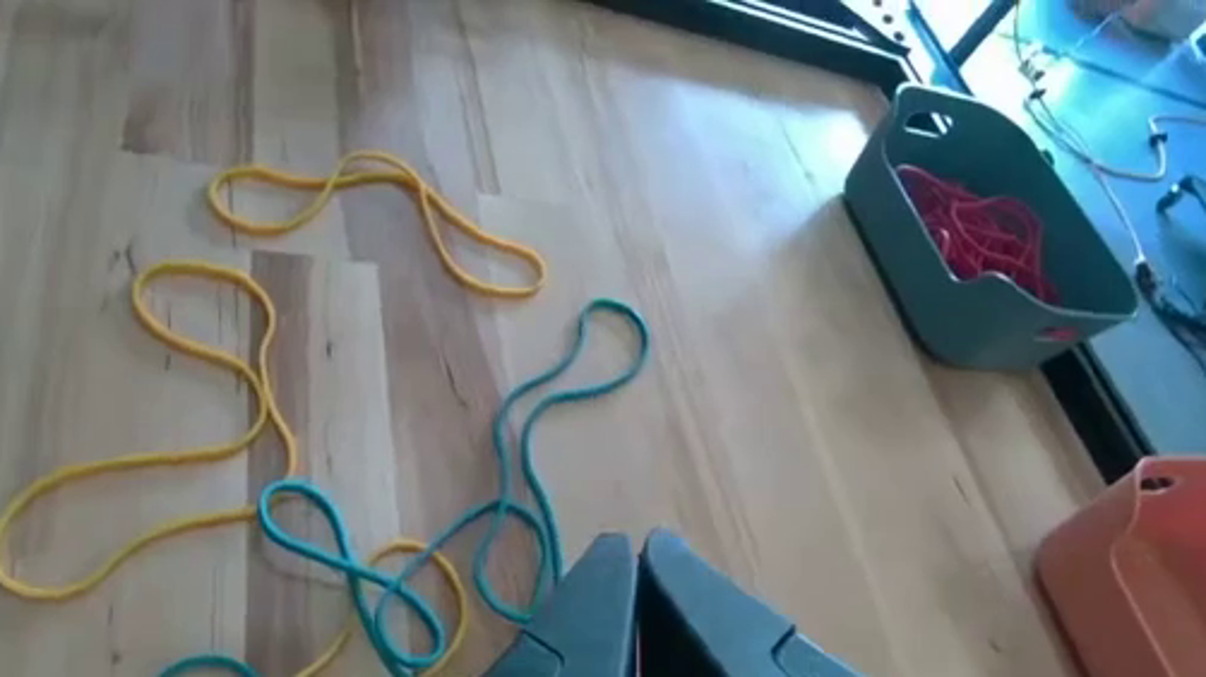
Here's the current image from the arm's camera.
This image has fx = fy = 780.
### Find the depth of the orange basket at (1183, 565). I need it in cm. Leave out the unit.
35.8

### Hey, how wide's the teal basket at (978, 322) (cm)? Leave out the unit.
15.4

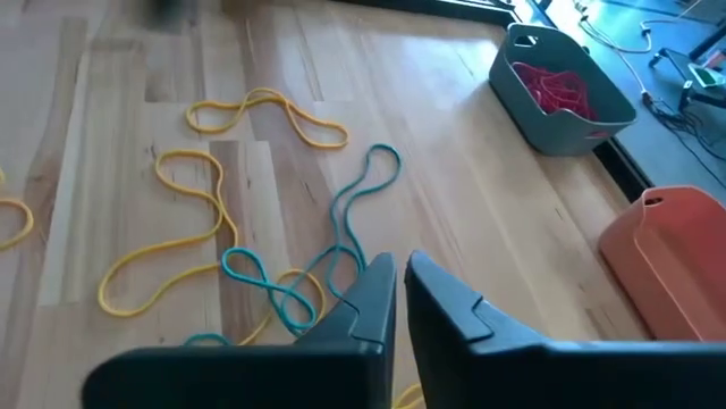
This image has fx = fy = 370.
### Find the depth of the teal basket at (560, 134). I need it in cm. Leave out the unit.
35.9

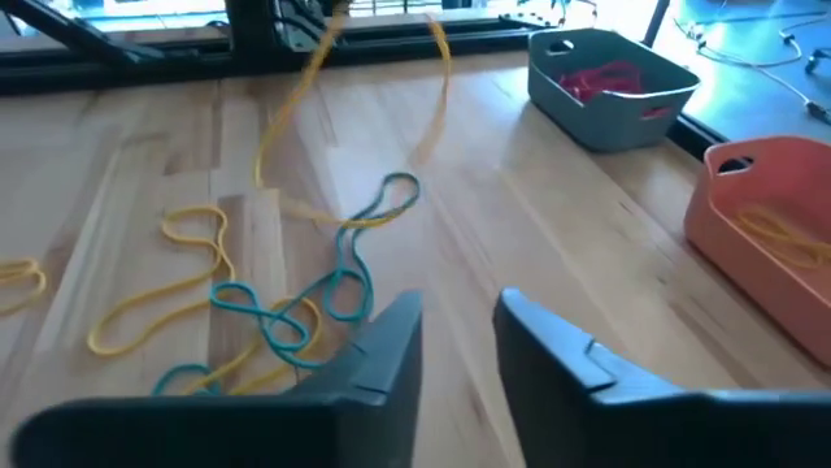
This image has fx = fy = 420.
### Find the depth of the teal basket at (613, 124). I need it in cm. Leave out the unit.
35.2

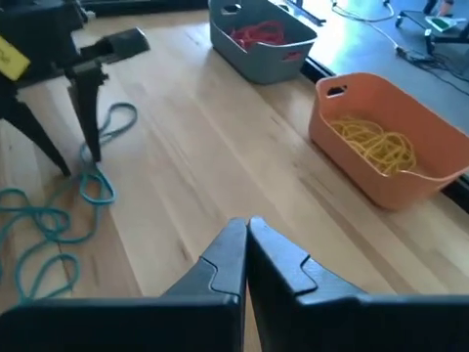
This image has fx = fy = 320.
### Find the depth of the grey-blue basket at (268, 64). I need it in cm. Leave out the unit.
39.7

